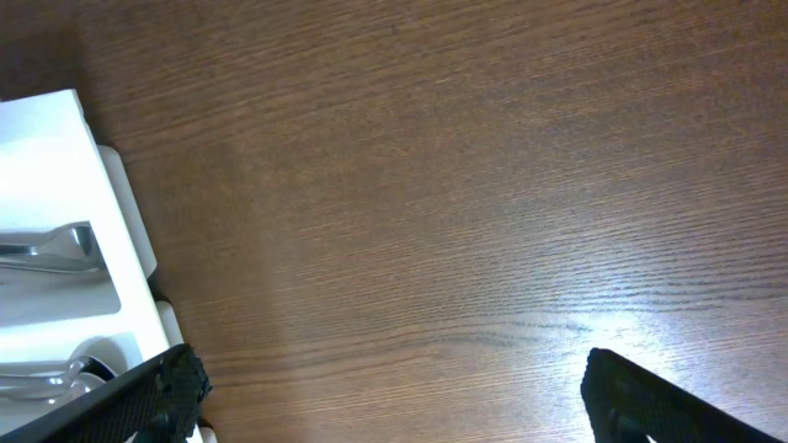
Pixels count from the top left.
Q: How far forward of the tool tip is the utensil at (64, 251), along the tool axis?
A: Approx. 15.3 cm
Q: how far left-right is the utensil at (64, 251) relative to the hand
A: Left by 21.4 cm
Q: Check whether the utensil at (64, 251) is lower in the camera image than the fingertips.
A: No
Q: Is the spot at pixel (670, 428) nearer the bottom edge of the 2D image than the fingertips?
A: Yes
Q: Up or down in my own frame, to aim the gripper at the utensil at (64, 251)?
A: Down
